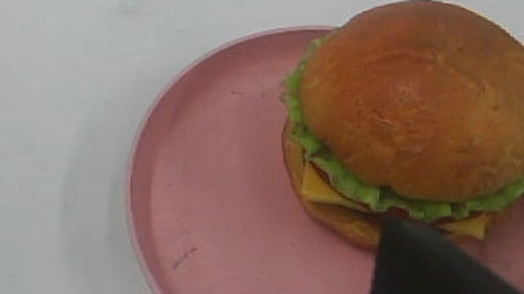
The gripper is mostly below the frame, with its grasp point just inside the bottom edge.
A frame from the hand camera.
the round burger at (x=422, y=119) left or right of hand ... right
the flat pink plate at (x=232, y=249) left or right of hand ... right
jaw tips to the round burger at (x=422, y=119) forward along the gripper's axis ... 0.191m
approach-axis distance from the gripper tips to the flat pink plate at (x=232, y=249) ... 0.225m
